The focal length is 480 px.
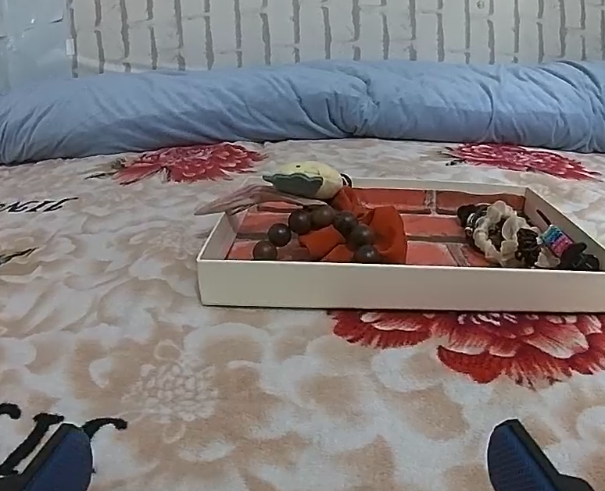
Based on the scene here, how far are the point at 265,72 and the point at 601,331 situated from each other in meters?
0.83

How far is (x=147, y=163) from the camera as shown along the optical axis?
802 millimetres

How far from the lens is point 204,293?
33.6 cm

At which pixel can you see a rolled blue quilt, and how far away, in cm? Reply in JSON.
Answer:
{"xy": [341, 107], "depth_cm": 90.9}

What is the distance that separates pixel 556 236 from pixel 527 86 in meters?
0.70

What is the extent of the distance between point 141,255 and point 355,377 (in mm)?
243

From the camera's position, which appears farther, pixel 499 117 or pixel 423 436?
pixel 499 117

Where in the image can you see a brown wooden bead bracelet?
(327,232)

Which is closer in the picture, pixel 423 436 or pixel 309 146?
pixel 423 436

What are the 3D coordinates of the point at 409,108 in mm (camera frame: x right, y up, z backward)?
(210, 272, -908)

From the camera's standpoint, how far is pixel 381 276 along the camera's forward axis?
1.057 feet

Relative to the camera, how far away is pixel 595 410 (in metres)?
0.23

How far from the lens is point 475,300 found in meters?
0.33

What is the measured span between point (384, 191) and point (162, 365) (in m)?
0.35

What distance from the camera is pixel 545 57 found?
127.0cm

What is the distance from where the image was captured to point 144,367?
27.2 cm

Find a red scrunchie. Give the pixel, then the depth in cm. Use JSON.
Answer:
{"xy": [375, 218], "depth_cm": 37.1}

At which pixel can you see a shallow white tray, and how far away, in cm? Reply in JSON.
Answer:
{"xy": [411, 291], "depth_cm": 32.6}

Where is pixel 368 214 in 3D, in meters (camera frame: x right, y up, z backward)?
(0.052, 0.025, -0.379)

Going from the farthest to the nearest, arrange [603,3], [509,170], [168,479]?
[603,3]
[509,170]
[168,479]

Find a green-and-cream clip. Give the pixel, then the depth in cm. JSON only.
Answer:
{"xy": [303, 181], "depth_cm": 38.5}

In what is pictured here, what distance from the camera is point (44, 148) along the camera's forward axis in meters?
0.91
